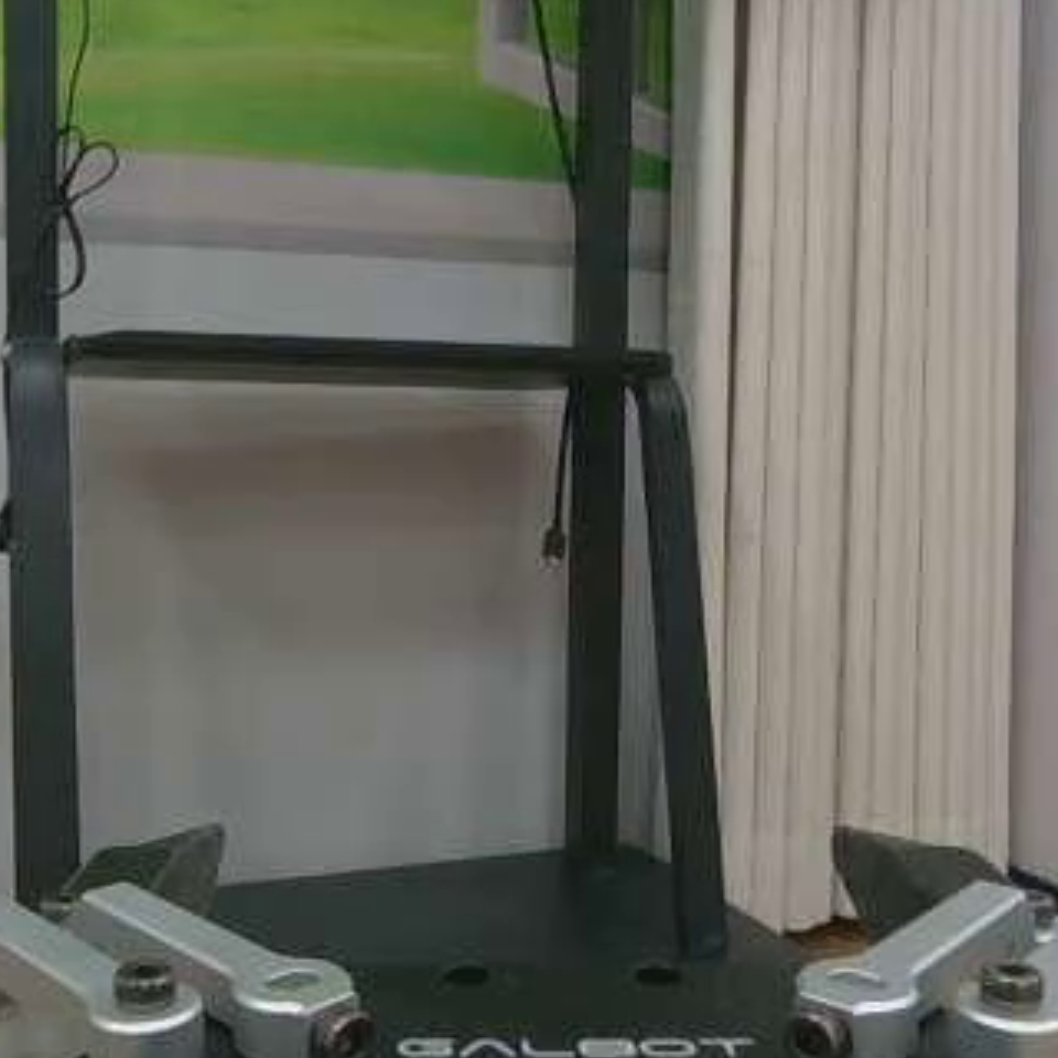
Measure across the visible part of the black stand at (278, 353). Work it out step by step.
True size: about 50.1 cm
Edge pixels: (9, 356), (651, 351)
Apparent size = sqrt((651 - 9)^2 + (356 - 351)^2) = 642 px
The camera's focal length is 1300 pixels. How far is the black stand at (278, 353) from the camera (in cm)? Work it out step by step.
Distance from the camera = focal length * true size / apparent size = 1300 * 50.1 / 642 = 101.4 cm
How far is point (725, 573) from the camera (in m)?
1.261
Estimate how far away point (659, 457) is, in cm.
111.3
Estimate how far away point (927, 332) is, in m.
1.305
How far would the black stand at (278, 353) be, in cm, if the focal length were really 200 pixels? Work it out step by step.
Distance from the camera = focal length * true size / apparent size = 200 * 50.1 / 642 = 15.6 cm
